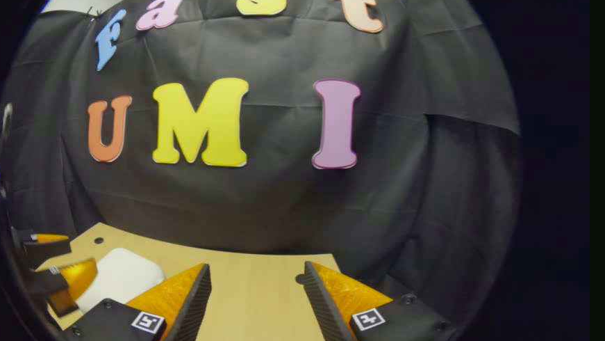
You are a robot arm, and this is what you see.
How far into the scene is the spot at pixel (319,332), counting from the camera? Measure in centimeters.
43.9
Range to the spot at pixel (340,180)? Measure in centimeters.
76.3
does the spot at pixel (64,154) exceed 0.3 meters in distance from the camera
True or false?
true
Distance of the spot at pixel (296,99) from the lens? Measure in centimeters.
68.4
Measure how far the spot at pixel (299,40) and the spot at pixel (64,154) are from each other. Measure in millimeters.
1116
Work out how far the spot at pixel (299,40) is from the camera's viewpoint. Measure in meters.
0.664
